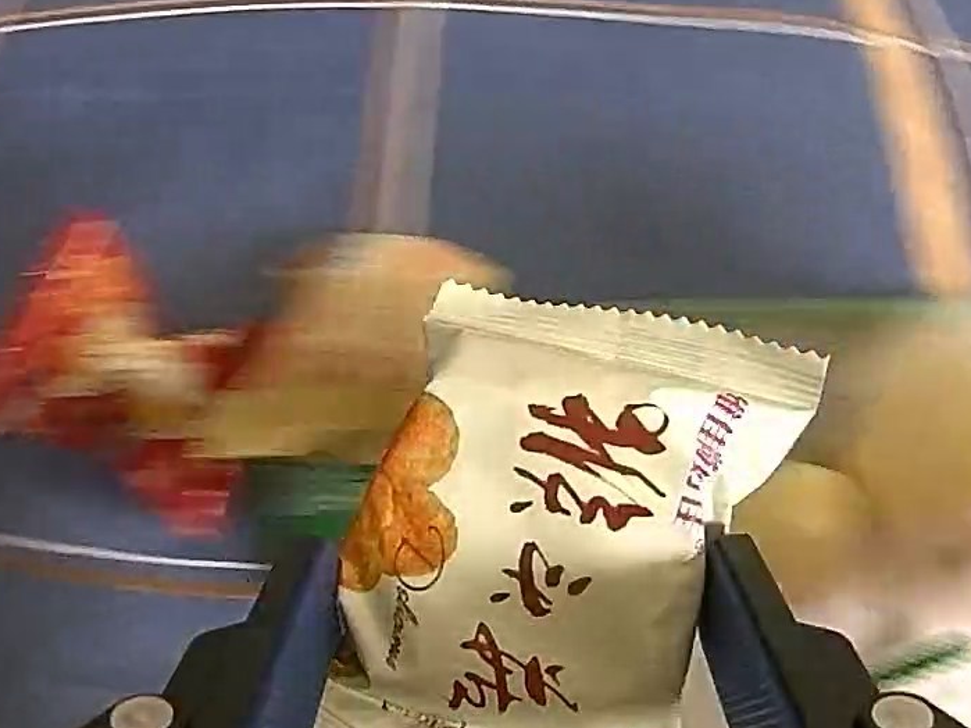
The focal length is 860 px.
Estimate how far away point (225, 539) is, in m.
0.23
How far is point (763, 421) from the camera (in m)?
0.12
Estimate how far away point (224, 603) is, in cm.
22.7
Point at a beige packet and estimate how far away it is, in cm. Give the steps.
Location: (518, 557)
Edge pixels: (364, 500), (694, 634)
Size in the image = √((694 - 364)² + (634 - 500)²) = 356 px
Real size ≈ 4.9 cm
Distance from the camera = focal length · real size / size in the image = 860 · 4.9 / 356 = 11.8 cm
